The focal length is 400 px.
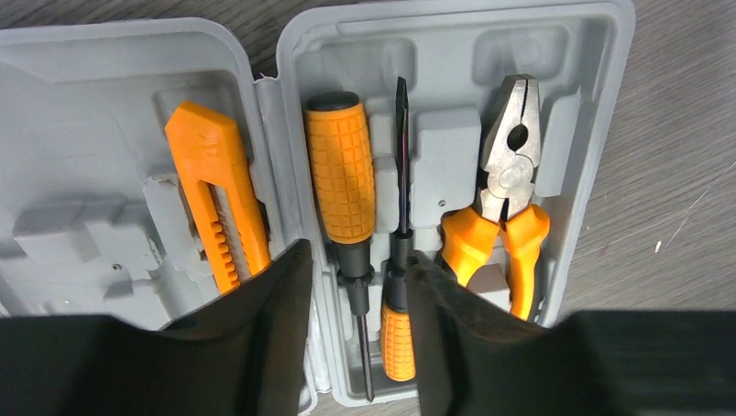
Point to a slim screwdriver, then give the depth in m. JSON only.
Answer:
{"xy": [400, 168], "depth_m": 0.153}

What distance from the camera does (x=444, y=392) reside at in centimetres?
6.9

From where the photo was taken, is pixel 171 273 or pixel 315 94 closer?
pixel 315 94

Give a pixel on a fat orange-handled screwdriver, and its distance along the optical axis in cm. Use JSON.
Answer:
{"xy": [340, 181], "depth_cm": 14.2}

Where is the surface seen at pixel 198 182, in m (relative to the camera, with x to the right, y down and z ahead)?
(-0.058, -0.009, 0.135)

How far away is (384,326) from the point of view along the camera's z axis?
19.6 cm

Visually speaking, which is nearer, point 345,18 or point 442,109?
point 345,18

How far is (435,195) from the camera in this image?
0.160m

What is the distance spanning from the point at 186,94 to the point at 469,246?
0.403ft

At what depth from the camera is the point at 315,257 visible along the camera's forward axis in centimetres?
16.0

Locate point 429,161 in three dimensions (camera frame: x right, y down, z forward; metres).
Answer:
(0.023, -0.018, 0.151)

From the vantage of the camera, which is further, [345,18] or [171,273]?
[171,273]

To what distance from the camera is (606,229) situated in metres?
0.214

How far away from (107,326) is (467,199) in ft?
0.476

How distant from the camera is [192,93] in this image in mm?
134

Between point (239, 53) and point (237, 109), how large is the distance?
0.024 meters

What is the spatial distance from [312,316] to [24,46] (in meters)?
0.137

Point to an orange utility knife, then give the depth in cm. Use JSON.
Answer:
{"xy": [216, 200], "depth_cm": 14.5}

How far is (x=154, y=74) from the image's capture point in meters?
0.119

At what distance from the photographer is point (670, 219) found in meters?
0.218
